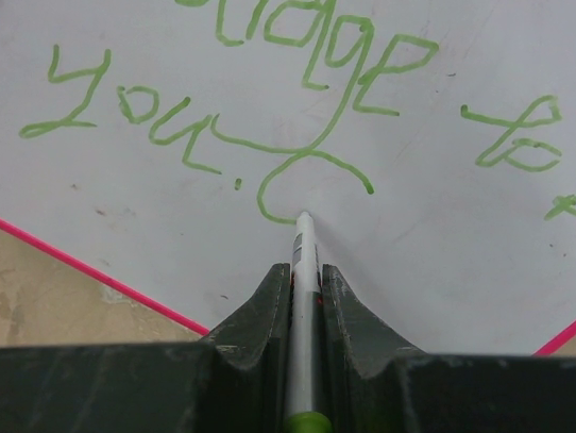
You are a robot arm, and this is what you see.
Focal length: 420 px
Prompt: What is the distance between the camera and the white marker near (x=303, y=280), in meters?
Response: Roughly 0.135 metres.

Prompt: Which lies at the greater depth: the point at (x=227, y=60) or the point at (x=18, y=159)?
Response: The point at (x=18, y=159) is deeper.

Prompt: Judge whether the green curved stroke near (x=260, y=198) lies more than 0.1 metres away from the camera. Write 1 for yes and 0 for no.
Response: 1

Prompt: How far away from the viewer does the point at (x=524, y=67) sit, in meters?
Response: I'd estimate 0.158 metres.

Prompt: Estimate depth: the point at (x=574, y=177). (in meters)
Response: The depth is 0.174 metres.

